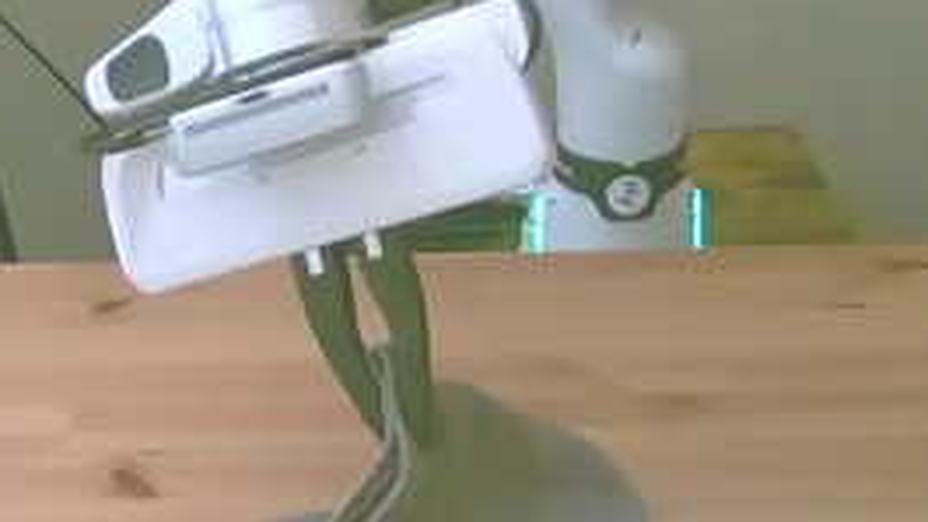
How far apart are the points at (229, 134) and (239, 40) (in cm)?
5.0
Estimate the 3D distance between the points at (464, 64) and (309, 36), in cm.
6.5
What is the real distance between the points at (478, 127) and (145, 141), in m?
0.15
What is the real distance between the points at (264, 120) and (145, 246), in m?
0.08
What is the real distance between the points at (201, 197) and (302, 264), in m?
0.05
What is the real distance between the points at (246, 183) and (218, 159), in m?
0.02
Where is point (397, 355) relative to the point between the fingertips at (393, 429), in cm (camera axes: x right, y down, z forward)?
0.2, -3.3, -1.8
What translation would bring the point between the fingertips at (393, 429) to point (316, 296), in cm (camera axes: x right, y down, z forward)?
-3.4, -6.0, -1.4
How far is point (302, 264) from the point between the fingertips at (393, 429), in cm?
8.6
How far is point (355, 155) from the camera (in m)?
0.60
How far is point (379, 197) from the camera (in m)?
0.60
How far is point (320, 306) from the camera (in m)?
0.62
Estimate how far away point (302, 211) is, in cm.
60.6
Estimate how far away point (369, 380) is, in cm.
62.0
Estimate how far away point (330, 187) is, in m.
0.60
